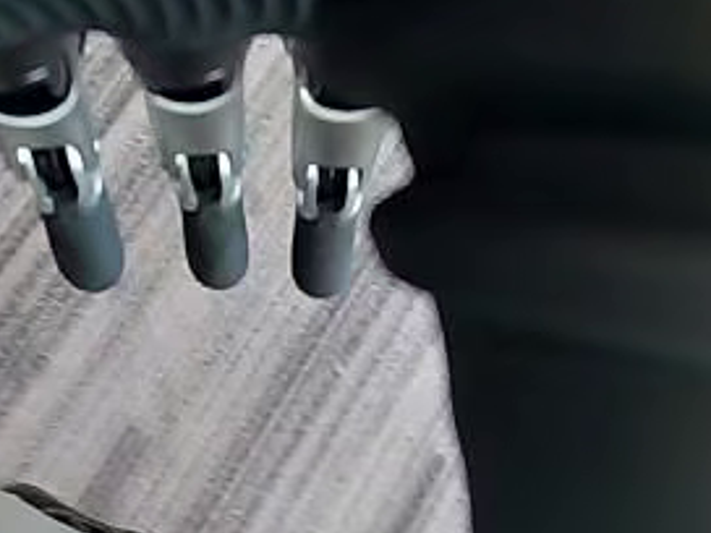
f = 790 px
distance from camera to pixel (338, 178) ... 14.9 centimeters
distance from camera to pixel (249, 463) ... 53.0 centimeters
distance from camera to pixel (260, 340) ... 55.4 centimeters
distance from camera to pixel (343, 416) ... 56.0 centimeters
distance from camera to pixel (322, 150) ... 14.3 centimeters
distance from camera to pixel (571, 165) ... 5.6 centimeters
